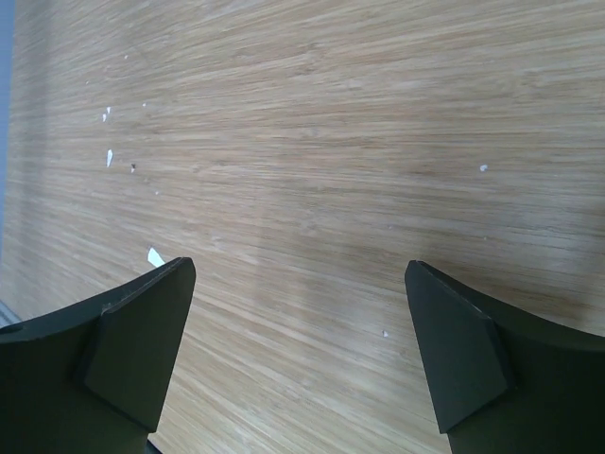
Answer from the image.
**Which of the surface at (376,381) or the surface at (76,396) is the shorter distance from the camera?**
The surface at (76,396)

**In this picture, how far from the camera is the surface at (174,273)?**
5 in

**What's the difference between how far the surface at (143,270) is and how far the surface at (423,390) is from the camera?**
6 in

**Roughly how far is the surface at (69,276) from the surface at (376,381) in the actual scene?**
14 in

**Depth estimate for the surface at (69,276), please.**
16 in

